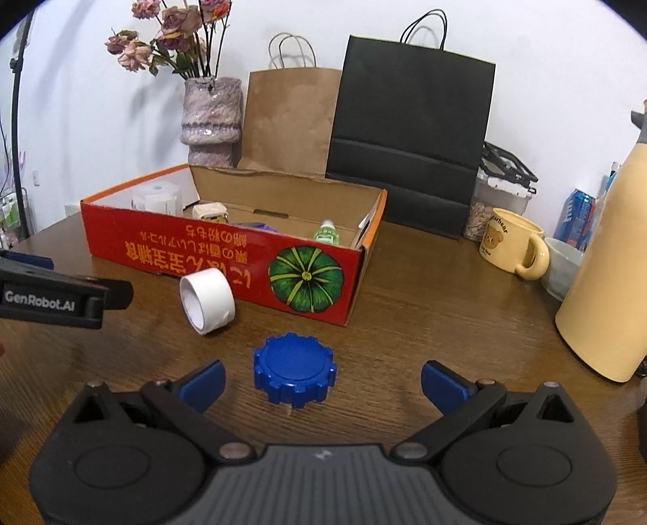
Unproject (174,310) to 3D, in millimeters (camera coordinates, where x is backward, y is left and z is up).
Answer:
(-236, 131, -16)

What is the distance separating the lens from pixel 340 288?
22.8 centimetres

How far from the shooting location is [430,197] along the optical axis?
471 mm

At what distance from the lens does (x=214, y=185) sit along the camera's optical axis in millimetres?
458

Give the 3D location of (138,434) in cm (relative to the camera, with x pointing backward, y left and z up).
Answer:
(-5.3, 4.3, -3.3)

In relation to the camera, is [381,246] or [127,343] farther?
[381,246]

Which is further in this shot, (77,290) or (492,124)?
(492,124)

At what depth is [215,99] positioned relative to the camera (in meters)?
0.482

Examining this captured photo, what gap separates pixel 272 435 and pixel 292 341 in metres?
0.066

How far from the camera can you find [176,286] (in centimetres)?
26.6

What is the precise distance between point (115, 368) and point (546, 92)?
0.790 m

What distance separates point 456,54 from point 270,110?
0.375 metres

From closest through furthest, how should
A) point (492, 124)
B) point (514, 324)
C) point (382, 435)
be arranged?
point (382, 435) < point (514, 324) < point (492, 124)

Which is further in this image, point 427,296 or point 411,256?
point 411,256

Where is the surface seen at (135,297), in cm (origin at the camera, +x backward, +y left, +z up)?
(-24.1, 17.7, -0.5)

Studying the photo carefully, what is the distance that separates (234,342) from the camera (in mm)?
216

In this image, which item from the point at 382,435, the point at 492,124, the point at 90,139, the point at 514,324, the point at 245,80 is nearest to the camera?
the point at 382,435

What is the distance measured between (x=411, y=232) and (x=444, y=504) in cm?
48.0

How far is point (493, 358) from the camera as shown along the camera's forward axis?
0.235 metres

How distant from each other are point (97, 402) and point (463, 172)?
0.526 metres

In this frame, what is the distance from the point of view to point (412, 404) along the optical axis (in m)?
0.189

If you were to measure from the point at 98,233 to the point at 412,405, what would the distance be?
36.2cm

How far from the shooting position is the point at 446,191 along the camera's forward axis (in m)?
0.458
